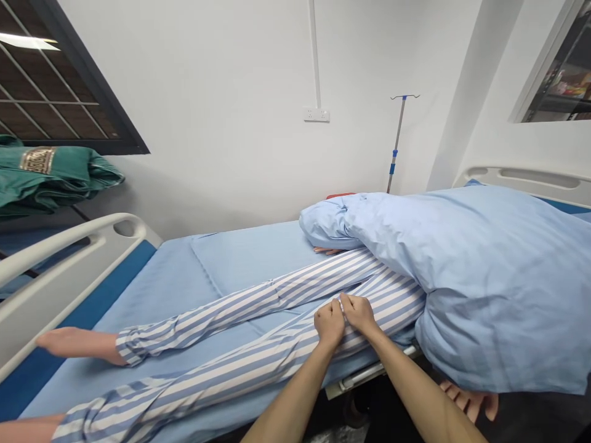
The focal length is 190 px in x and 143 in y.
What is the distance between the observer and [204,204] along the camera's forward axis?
5.757 ft

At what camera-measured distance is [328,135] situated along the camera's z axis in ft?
4.301

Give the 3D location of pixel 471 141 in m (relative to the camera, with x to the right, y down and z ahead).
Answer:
(1.270, -0.779, 1.123)

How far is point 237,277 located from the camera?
801mm

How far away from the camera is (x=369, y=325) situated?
0.378m

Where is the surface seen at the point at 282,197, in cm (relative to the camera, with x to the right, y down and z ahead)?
(-8.9, -25.2, 163.2)

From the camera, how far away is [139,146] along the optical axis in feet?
4.261

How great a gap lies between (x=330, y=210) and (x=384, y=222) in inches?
11.28

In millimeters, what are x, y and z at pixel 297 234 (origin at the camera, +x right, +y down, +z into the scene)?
(20, 91, 1047)

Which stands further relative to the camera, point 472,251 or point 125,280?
point 125,280

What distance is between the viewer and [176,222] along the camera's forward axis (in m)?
1.727

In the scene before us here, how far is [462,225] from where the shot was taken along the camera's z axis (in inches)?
15.08

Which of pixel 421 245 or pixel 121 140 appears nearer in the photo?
pixel 421 245

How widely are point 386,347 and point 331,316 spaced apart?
12.8cm

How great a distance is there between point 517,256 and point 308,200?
139.7 cm

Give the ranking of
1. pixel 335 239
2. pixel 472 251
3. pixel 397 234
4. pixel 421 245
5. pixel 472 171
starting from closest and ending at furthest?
pixel 472 251 < pixel 421 245 < pixel 397 234 < pixel 335 239 < pixel 472 171

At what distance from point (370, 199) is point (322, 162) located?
3.028 ft

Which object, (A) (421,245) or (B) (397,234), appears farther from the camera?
(B) (397,234)

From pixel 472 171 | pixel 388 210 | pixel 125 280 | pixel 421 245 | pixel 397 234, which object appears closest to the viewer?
pixel 421 245

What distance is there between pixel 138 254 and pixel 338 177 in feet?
4.068

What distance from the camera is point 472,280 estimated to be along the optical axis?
0.286m

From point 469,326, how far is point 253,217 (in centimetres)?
158.1

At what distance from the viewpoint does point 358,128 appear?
128.5 cm
